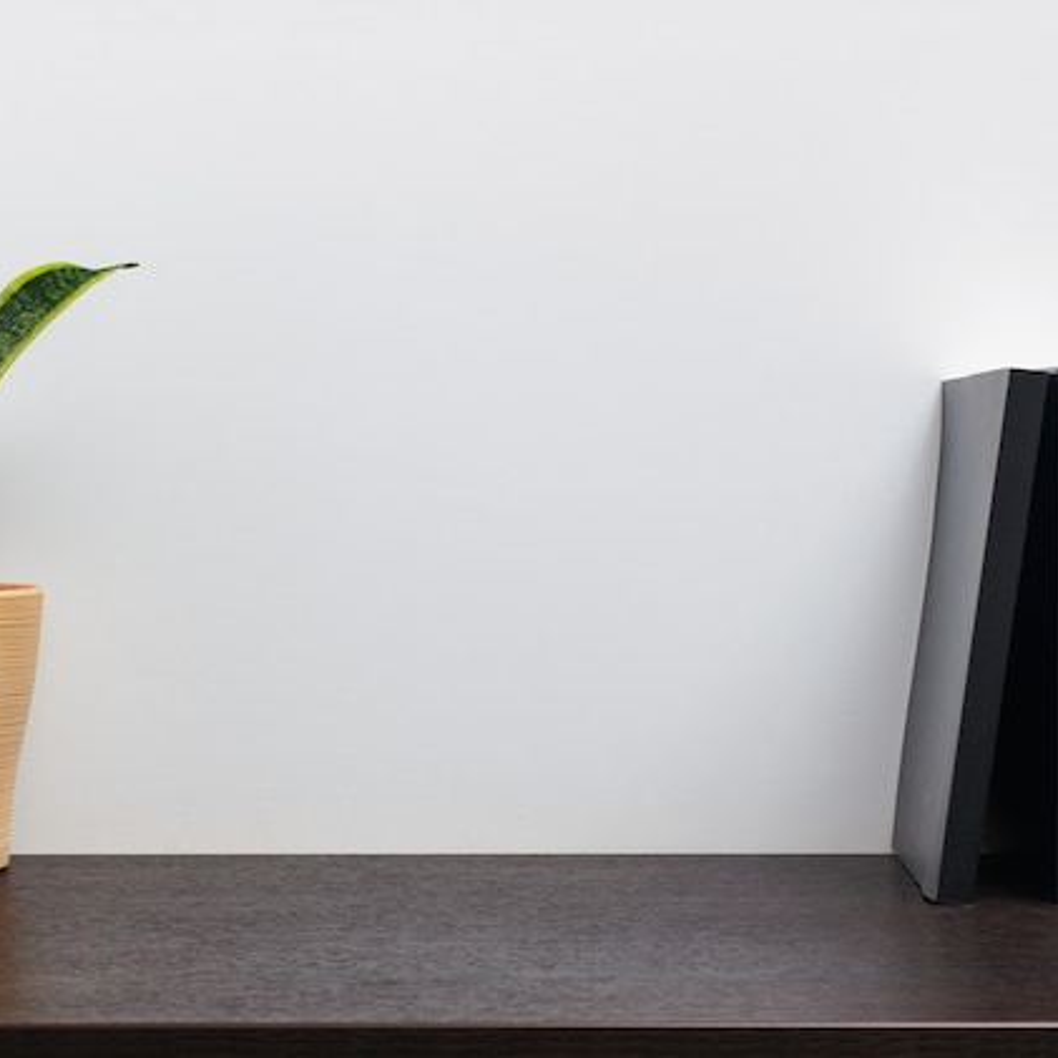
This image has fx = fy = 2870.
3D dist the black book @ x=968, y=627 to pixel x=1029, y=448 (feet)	0.3
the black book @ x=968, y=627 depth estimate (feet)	4.1
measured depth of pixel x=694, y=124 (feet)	4.5
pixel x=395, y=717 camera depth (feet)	4.5
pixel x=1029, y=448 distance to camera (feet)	4.1
